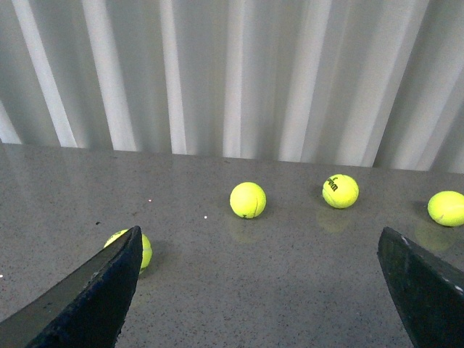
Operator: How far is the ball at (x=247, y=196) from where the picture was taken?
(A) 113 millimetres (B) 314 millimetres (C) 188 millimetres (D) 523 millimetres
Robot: (D) 523 millimetres
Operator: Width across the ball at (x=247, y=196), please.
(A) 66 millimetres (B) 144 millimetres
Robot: (A) 66 millimetres
